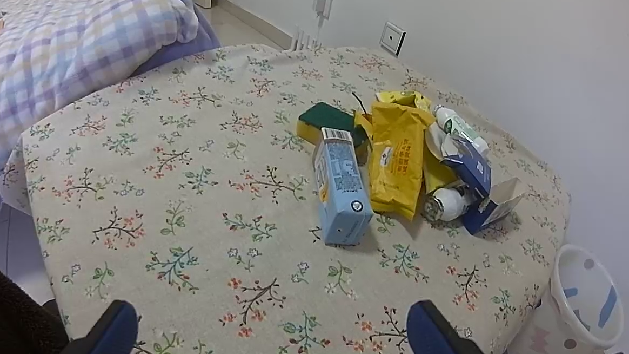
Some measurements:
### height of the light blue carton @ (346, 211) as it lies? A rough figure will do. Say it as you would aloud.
five centimetres

